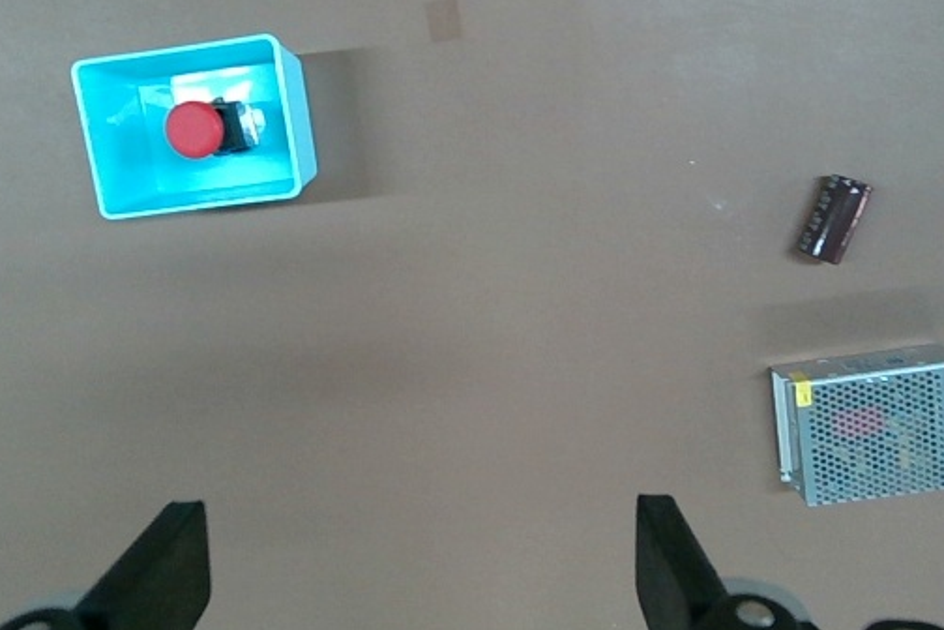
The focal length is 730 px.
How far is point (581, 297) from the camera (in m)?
0.565
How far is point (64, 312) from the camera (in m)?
0.591
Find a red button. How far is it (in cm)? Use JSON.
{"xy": [193, 120], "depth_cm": 48.3}
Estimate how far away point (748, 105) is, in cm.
53.4
